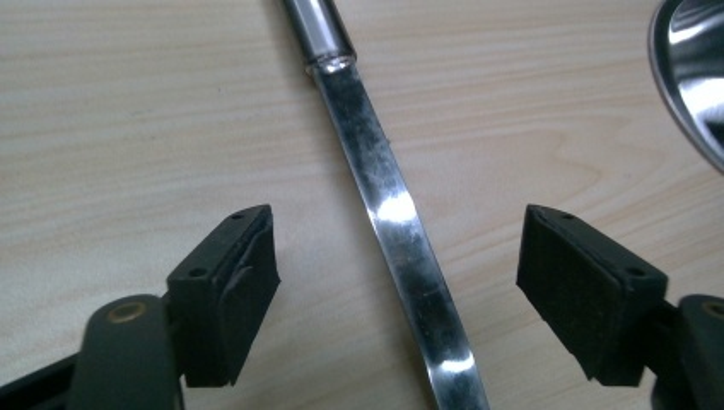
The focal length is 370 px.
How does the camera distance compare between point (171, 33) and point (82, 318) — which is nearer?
point (82, 318)

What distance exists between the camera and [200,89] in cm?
14.1

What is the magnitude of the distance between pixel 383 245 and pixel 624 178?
122 mm

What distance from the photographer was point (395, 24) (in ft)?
0.555

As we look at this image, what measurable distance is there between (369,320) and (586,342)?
0.224ft

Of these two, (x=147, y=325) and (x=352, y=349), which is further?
(x=352, y=349)

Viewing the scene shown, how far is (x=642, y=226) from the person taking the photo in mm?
162

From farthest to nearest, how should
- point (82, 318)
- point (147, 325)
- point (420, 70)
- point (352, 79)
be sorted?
point (420, 70) → point (352, 79) → point (82, 318) → point (147, 325)

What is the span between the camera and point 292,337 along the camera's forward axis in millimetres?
120

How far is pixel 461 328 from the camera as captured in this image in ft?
0.405

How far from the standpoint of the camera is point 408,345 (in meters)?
0.126

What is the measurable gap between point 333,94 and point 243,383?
0.102 m

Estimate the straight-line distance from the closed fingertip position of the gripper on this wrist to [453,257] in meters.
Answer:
0.038

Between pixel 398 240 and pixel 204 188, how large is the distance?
7.0 centimetres

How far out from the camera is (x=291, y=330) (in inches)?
4.75

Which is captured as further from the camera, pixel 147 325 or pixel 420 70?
pixel 420 70

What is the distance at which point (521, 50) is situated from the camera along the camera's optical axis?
0.180 metres

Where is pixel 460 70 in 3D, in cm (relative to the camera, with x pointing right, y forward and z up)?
(4.5, 16.8, 6.1)

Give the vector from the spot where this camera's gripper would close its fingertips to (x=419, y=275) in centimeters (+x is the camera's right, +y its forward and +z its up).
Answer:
(1.0, 1.2, -1.6)

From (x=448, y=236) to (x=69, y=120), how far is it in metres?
0.141

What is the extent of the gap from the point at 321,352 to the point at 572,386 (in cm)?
9.2

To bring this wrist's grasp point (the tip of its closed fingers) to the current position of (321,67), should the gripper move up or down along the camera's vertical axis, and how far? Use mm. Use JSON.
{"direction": "up", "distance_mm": 60}

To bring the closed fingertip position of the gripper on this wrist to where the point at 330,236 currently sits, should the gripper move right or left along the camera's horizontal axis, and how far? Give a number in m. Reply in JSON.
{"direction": "left", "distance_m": 0.021}

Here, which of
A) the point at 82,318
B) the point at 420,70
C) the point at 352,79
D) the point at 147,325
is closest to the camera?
the point at 147,325

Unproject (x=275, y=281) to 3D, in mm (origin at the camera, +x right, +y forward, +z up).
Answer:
(-28, 119, -24)

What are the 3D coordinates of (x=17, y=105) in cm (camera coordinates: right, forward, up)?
(-11.7, 12.6, 3.4)

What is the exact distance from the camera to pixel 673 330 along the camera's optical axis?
2.42 inches
